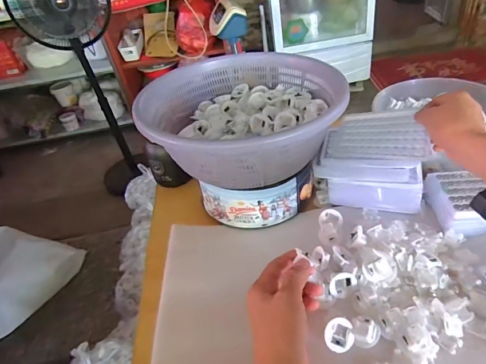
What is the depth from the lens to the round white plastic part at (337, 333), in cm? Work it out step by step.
Edge pixels: (339, 317), (339, 353)
True span parallel to the image plane ≈ 3.8 cm
Span in pixels = 353 - 317 = 36 px
Focal length ≈ 340 px
Depth = focal length · true span / span in pixels = 340 · 3.8 / 36 = 35.9 cm
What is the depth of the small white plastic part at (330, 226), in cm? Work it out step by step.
Edge pixels: (330, 208), (330, 245)
True span parallel to the image plane ≈ 5.2 cm
Span in pixels = 245 - 208 = 37 px
Depth = focal length · true span / span in pixels = 340 · 5.2 / 37 = 47.8 cm
